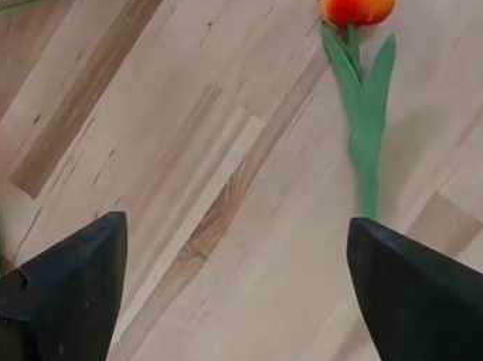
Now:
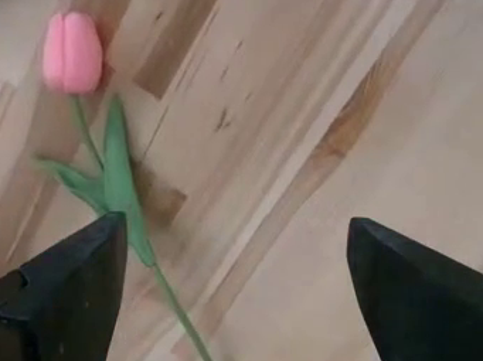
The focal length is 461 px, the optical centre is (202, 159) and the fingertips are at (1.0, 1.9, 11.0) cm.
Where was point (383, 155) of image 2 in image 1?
[241, 258]
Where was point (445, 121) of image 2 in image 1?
[292, 229]
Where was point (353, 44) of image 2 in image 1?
[213, 158]
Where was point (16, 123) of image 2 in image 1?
out of view
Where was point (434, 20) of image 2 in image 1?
[280, 141]
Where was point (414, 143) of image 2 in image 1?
[267, 249]
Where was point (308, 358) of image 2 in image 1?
out of view
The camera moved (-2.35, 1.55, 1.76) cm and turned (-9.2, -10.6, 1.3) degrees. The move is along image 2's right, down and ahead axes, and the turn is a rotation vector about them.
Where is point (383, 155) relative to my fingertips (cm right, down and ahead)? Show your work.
Same point in image 1: (241, 258)
Lens distortion: small
With the camera's turn undone = (241, 258) rotated by (9.2, 10.6, -1.3) degrees = (329, 182)
Parallax in x = 329 - 383 = -54 px
Pixels from centre = 329 - 202 = 127 px
Depth = (focal length · move right - pixels from centre · move ahead) / parallax = (461 · (-2.35) - 127 · 1.76) / (-54) = (-1083.35 - 223.52) / (-54) = -1306.87 / (-54) = 24.2 cm
Right of the camera = (x - centre x) · depth / focal length = (383 - 202) · 24.2 / 461 = 9.5 cm
Down from the camera = (y - centre y) · depth / focal length = (155 - 159) · 24.2 / 461 = -0.2 cm
Offset = (right, down, depth) - fingertips = (9.5, -0.2, 24.2) - (1.0, 1.9, 11.0) = (8.5, -2.1, 13.2) cm
Between the fingers? no
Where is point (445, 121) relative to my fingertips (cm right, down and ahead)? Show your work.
Same point in image 1: (292, 229)
Lens distortion: small
With the camera's turn undone = (292, 229) rotated by (9.2, 10.6, -1.3) degrees = (384, 153)
Parallax in x = 384 - 445 = -61 px
Pixels from centre = 384 - 202 = 182 px
Depth = (focal length · move right - pixels from centre · move ahead) / parallax = (461 · (-2.35) - 182 · 1.76) / (-61) = (-1083.35 - 320.32) / (-61) = -1403.67 / (-61) = 23.0 cm
Right of the camera = (x - centre x) · depth / focal length = (445 - 202) · 23.0 / 461 = 12.1 cm
Down from the camera = (y - centre y) · depth / focal length = (121 - 159) · 23.0 / 461 = -1.9 cm
Offset = (right, down, depth) - fingertips = (12.1, -1.9, 23.0) - (1.0, 1.9, 11.0) = (11.1, -3.8, 12.0) cm
Between the fingers? no
